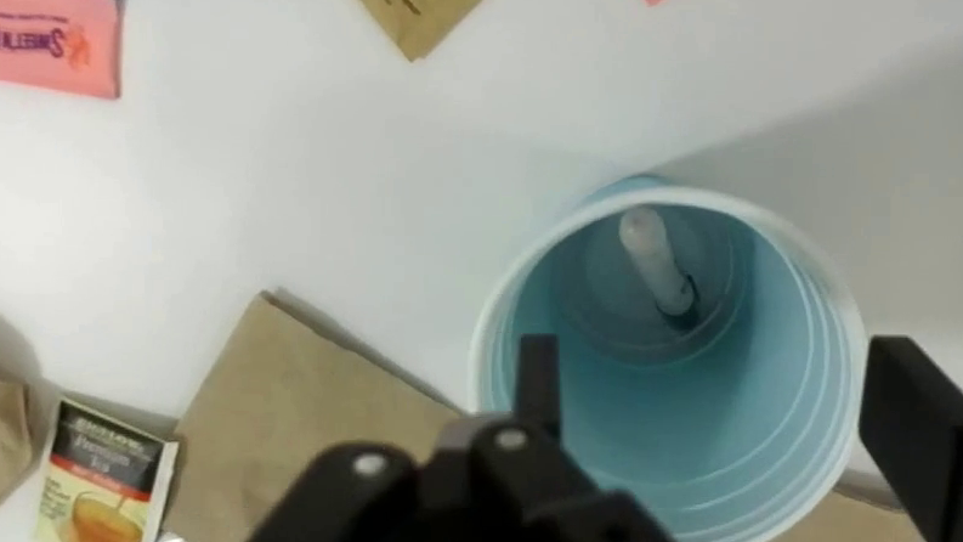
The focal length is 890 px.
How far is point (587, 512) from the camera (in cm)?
9.9
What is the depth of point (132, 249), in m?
0.33
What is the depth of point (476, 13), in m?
0.30
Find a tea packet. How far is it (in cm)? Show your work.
Position in the image: (111, 462)
Opposite edges: (45, 474), (164, 505)
Size in the image = sqrt((164 - 45)^2 + (505 - 474)^2) = 123 px
Physical size ≈ 4.9 cm
Distance from the camera = focal length * physical size / size in the image = 890 * 4.9 / 123 = 35.5 cm
